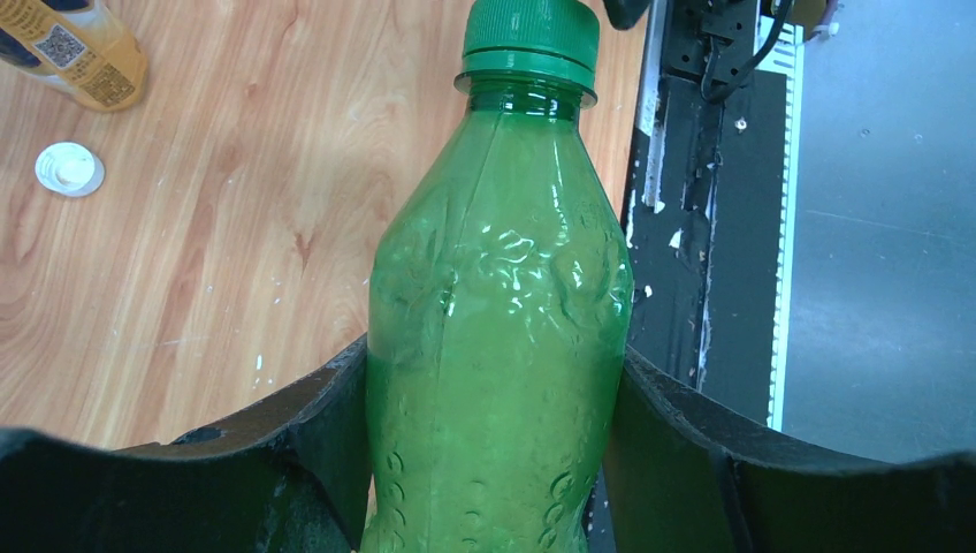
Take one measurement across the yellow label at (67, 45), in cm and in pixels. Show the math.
True size ≈ 2.6 cm
Edge pixels: (48, 68), (81, 30)
Size in the image = √((81 - 48)² + (68 - 30)²) = 50 px
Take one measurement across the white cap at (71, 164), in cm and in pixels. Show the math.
True size ≈ 3.0 cm
Edge pixels: (61, 192), (79, 145)
Size in the image = √((79 - 61)² + (192 - 145)²) = 50 px
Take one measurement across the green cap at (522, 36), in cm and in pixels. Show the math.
True size ≈ 2.7 cm
Edge pixels: (467, 28), (597, 47)
Size in the image = √((597 - 467)² + (47 - 28)²) = 131 px
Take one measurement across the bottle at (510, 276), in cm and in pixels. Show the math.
True size ≈ 5.6 cm
Edge pixels: (372, 273), (632, 280)
Size in the image = √((632 - 372)² + (280 - 273)²) = 260 px
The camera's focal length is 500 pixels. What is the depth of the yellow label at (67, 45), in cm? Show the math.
Depth = focal length · true size / size in the image = 500 · 2.6 / 50 = 26.0 cm
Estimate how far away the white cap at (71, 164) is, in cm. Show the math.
Depth = focal length · true size / size in the image = 500 · 3.0 / 50 = 30.0 cm
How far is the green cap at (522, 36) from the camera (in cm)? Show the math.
Depth = focal length · true size / size in the image = 500 · 2.7 / 131 = 10.3 cm
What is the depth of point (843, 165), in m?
0.384
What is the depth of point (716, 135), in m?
0.371
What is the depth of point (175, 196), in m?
0.306
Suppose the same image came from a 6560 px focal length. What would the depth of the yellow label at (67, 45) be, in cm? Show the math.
Depth = focal length · true size / size in the image = 6560 · 2.6 / 50 = 341.1 cm
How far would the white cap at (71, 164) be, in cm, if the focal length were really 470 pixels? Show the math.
Depth = focal length · true size / size in the image = 470 · 3.0 / 50 = 28.2 cm
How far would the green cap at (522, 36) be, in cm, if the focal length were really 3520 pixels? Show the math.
Depth = focal length · true size / size in the image = 3520 · 2.7 / 131 = 72.5 cm
